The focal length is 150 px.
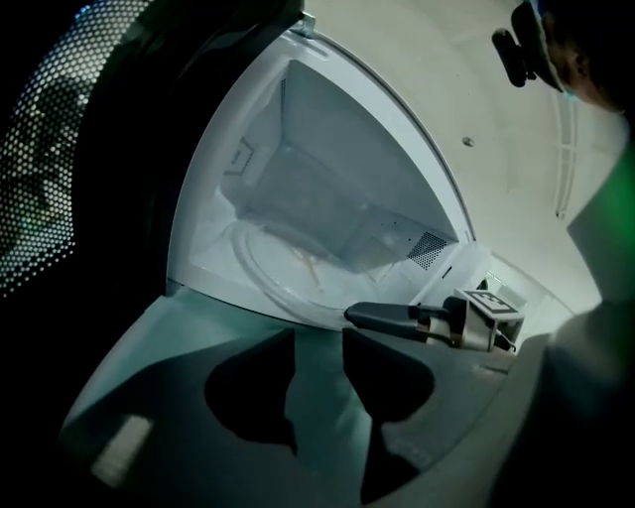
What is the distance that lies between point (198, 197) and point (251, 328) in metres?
0.13

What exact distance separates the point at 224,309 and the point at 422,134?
25.7 cm

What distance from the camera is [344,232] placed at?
416mm

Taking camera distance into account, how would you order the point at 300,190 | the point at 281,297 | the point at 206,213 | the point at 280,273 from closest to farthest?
1. the point at 206,213
2. the point at 281,297
3. the point at 280,273
4. the point at 300,190

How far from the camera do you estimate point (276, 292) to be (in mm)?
146

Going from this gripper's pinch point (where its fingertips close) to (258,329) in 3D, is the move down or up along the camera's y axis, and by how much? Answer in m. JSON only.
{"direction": "down", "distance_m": 0.029}

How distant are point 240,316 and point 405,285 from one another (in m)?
0.24

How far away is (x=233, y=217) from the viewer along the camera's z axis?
0.22 m

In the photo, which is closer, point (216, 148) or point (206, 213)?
point (216, 148)

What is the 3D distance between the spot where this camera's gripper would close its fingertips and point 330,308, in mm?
69

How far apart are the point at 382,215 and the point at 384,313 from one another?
0.27 meters

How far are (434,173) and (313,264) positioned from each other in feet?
0.69

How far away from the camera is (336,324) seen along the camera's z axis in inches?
7.26

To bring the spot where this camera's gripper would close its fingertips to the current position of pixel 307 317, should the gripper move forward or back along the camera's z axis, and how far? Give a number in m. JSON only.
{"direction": "forward", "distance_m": 0.057}

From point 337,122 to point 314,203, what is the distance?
0.803ft

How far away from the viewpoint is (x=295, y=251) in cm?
26.1

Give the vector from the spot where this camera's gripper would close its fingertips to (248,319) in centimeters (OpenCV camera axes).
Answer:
(-8.6, 1.9, 4.0)

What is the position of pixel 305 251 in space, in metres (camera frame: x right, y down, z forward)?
(-0.027, -0.006, 0.288)

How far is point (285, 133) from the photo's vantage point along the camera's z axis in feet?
0.74

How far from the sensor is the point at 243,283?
0.13 metres

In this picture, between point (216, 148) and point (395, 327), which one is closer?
point (216, 148)

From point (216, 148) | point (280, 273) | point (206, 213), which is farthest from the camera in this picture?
point (280, 273)

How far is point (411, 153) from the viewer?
0.10 metres

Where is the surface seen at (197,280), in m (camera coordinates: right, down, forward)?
(-0.110, 0.023, 0.114)

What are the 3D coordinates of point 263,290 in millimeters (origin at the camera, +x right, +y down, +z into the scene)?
(-54, 34, 138)

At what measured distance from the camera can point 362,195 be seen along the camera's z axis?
0.37 meters

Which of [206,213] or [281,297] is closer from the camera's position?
[206,213]
